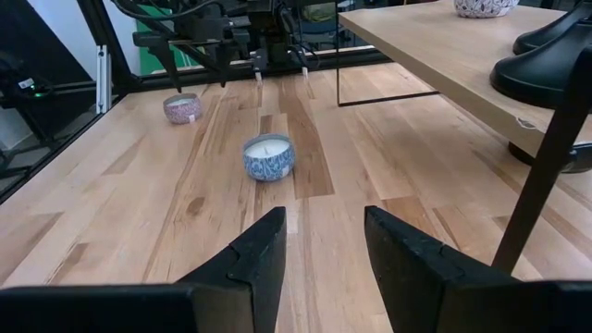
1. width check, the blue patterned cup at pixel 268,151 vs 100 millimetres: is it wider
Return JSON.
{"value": false}
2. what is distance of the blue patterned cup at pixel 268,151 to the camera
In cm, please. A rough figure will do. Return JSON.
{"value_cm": 36}
